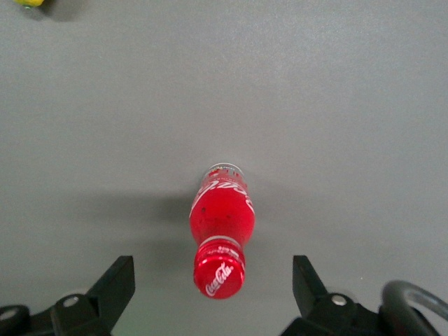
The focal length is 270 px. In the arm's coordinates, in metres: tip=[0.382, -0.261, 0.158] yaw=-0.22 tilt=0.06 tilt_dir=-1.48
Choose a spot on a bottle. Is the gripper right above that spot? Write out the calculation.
Bottle: pixel (222, 213)
Where the gripper would land: (210, 260)
Gap right in the image ≈ 0.008 m
Gap up in the image ≈ 0.021 m
Image right, in the arm's axes = (cos(yaw), sin(yaw)) = (cos(-0.22), sin(-0.22)) = (0.976, -0.218)
Image up, in the arm's axes = (-sin(yaw), cos(yaw)) = (0.218, 0.976)
Move = gap right * image right + gap up * image up = 0.008 * (0.976, -0.218) + 0.021 * (0.218, 0.976) = (0.012, 0.019) m
Target = tip + move = (0.382, -0.261) + (0.012, 0.019) = (0.394, -0.242) m
Length of the move = sqrt(0.012^2 + 0.019^2) = 0.022 m
Lined up (within 0.02 m)? 0.022 >= 0.02, so no
